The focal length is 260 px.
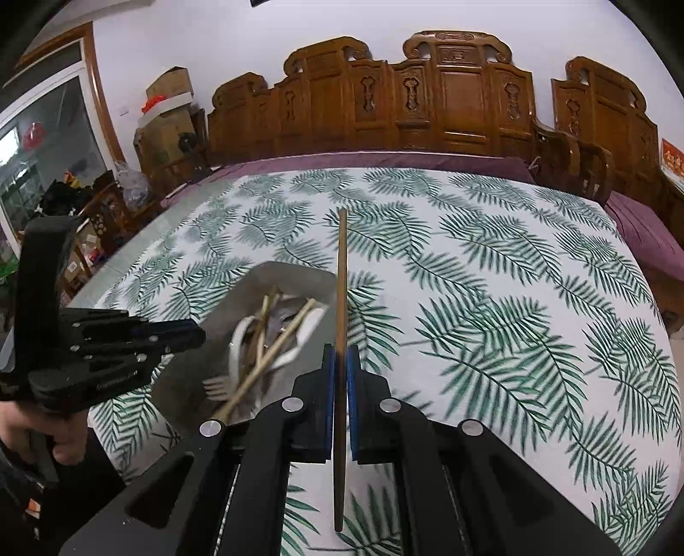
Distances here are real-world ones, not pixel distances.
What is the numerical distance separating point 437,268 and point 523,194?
0.345m

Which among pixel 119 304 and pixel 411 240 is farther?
pixel 119 304

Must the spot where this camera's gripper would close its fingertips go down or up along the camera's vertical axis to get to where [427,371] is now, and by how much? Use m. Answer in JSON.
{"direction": "down", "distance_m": 0.040}

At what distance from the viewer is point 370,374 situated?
0.099m

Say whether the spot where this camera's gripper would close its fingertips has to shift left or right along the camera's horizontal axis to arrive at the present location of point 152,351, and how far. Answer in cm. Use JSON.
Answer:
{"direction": "left", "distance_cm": 12.4}

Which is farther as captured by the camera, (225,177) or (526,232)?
(225,177)

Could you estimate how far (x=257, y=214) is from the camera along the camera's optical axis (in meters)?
0.546

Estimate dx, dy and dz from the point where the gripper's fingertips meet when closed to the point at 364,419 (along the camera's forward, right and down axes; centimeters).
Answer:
(-5.3, 0.6, 0.5)

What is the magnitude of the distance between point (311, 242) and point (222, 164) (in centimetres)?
173.7

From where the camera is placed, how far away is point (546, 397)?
0.173m

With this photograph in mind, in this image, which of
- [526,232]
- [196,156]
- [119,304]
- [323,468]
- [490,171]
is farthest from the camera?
[196,156]

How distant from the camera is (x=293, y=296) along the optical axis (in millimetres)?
319

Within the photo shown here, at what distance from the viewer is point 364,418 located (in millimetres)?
77

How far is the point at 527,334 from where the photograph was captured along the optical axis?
0.740ft

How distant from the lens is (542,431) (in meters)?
0.152

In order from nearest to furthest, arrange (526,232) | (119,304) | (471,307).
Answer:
(471,307)
(526,232)
(119,304)

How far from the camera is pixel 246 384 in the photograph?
0.732 feet

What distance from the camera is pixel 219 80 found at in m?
1.322

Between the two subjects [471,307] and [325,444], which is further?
[471,307]

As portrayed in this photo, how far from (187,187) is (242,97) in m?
0.715

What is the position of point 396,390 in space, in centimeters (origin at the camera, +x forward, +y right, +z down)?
(21.8, 5.0, 9.1)

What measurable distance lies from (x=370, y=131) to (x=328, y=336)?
48.84 inches

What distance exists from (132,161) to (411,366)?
245.8cm

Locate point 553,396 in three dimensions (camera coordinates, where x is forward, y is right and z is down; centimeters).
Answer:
(17.0, 20.0, 10.1)

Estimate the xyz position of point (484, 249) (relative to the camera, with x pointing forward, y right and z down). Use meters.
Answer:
(0.333, 0.204, -0.055)

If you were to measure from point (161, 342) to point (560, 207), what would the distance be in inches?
26.49

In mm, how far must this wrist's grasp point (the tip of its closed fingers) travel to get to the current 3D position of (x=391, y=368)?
122
